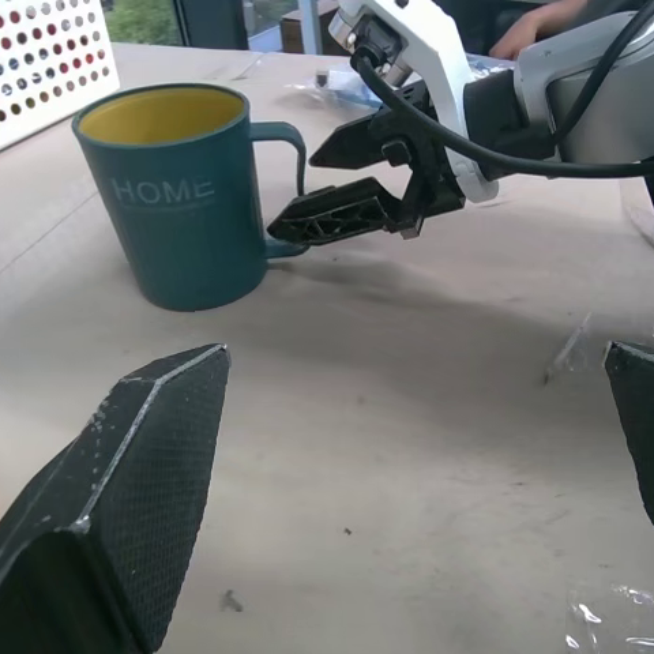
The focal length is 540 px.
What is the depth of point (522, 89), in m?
0.221
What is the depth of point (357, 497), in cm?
20.5
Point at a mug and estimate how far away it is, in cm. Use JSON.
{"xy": [168, 149], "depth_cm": 22.8}
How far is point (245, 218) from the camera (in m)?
0.276
